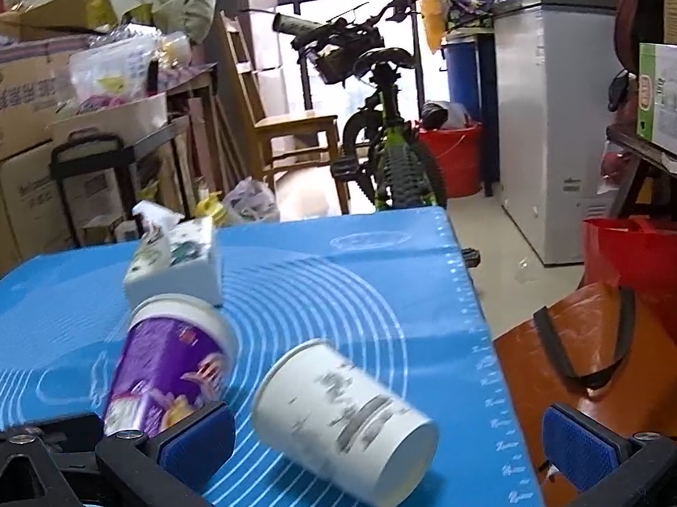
the white cup at pixel <321, 409> real width: 53mm
the white cup at pixel <321, 409> to the tissue box at pixel <178, 260> dist: 261mm
the white cup at pixel <321, 409> span: 91mm
camera range to the white cup at pixel <321, 409>: 222mm
